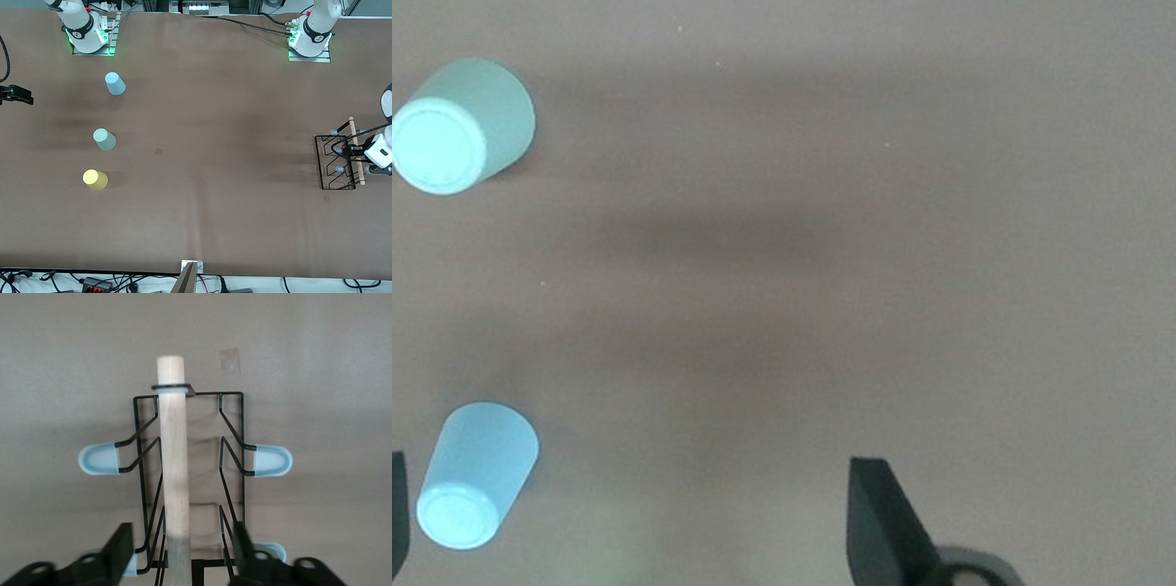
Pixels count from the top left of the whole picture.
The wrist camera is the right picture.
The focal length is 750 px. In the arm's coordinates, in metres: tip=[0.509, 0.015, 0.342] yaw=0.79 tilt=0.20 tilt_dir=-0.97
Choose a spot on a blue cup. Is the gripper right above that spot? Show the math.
Blue cup: at (480, 474)
Spot straight below the gripper: (683, 132)
Gap right in the picture ≈ -0.137 m
Gap up in the picture ≈ -0.223 m
Picture right, in the arm's axes = (cos(yaw), sin(yaw)) = (cos(0.79), sin(0.79)) = (0.704, 0.710)
Picture up, in the arm's axes = (-sin(yaw), cos(yaw)) = (-0.710, 0.704)
Move = gap right × picture right + gap up × picture up = -0.137 × (0.704, 0.710) + (-0.223) × (-0.710, 0.704) = (0.062, -0.254) m
New position = tip + move = (0.509, 0.015) + (0.062, -0.254) = (0.571, -0.239) m
Length of the move = √(0.062² + (-0.254)²) = 0.261 m
Lined up (within 0.02 m)? 0.261 ≥ 0.02, so no
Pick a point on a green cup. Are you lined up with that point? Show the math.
Green cup: at (458, 120)
Spot straight below the gripper: (683, 132)
Gap right in the picture ≈ -0.119 m
Gap up in the picture ≈ 0.025 m
Picture right, in the arm's axes = (cos(yaw), sin(yaw)) = (cos(0.79), sin(0.79)) = (0.704, 0.710)
Picture up, in the arm's axes = (-sin(yaw), cos(yaw)) = (-0.710, 0.704)
Move = gap right × picture right + gap up × picture up = -0.119 × (0.704, 0.710) + 0.025 × (-0.710, 0.704) = (-0.102, -0.067) m
New position = tip + move = (0.509, 0.015) + (-0.102, -0.067) = (0.407, -0.052) m
Length of the move = √((-0.102)² + (-0.067)²) = 0.122 m
Lined up (within 0.02 m)? 0.122 ≥ 0.02, so no
